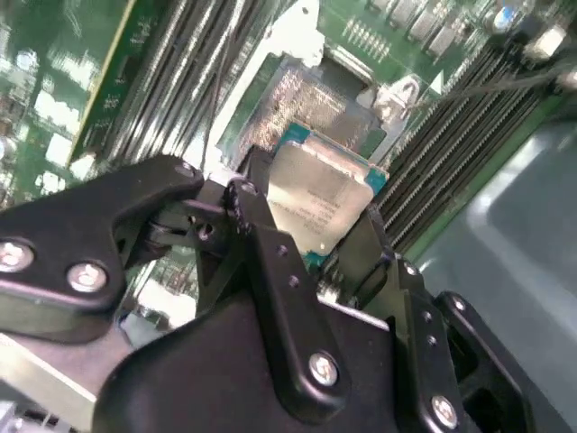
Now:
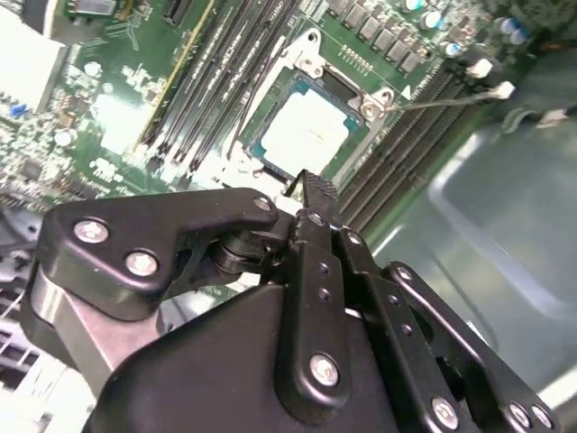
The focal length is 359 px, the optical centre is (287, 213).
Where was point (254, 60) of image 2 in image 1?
[229, 44]
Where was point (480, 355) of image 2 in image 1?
on the gripper
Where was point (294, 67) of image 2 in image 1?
[282, 52]
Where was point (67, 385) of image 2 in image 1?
out of view
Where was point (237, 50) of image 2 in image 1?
[205, 32]
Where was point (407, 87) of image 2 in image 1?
[438, 76]
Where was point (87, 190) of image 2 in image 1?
hidden
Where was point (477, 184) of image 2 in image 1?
[539, 208]
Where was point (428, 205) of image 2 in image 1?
[466, 233]
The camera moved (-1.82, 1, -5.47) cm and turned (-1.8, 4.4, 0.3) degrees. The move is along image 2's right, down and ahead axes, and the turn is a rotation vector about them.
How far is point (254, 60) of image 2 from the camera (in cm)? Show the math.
In image 1: (229, 44)
Lens distortion: small
With the camera's turn undone = (229, 44) rotated by (1.8, -4.4, -0.3) degrees = (198, 28)
Parallax in x = 198 - 254 = -56 px
Pixels from centre = 198 - 287 = -89 px
Depth = (focal length * move right - pixels from centre * move ahead) / parallax = (359 * (-1.82) - (-89) * (-5.47)) / (-56) = (-653.38 - 486.83) / (-56) = -1140.21 / (-56) = 20.4 cm
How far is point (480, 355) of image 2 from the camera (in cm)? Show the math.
In image 1: it moves with the camera, so can't triangulate
Depth ≈ 9.8 cm
